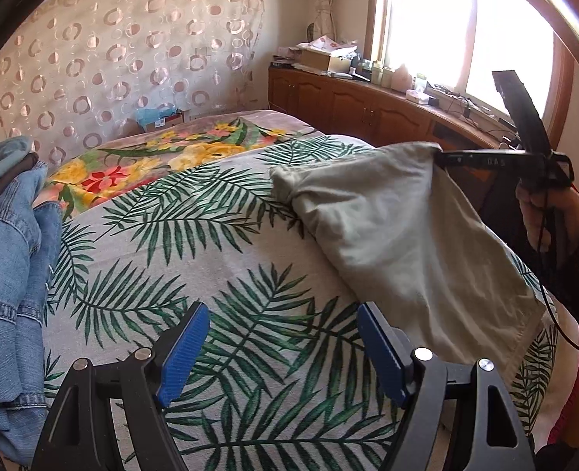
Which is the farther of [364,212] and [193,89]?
[193,89]

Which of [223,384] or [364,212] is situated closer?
[223,384]

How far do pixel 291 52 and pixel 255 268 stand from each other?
201.7 centimetres

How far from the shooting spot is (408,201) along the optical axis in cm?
21.1

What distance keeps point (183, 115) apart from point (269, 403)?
186.1cm

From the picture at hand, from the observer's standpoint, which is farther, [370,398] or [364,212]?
[364,212]

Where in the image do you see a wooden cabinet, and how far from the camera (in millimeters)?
[366,105], 1229 millimeters

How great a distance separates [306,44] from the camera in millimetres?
1378

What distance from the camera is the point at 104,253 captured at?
0.175m

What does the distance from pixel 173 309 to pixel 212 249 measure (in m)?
0.060

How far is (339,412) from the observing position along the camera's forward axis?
10.8 centimetres

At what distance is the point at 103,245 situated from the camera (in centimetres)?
18.2

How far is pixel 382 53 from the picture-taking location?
1338mm

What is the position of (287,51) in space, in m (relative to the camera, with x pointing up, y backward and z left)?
(1.517, -1.557, 0.004)

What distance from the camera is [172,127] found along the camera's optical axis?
1.077 metres

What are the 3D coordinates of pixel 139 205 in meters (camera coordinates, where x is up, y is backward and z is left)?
(0.035, -0.226, 0.164)

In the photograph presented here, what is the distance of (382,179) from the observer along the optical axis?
0.221 meters

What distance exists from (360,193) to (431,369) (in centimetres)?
17.8
